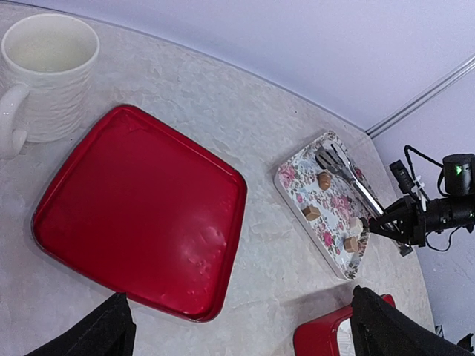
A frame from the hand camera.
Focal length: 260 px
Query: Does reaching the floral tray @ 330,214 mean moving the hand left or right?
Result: right
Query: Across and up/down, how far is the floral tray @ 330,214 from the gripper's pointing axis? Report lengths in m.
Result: 0.157 right, 0.155 down
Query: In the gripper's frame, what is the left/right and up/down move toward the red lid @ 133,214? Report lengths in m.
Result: 0.098 left, 0.044 down
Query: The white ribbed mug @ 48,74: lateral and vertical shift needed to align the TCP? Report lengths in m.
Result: 0.139 left, 0.091 up
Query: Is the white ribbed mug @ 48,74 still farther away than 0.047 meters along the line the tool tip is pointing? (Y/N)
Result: Y.
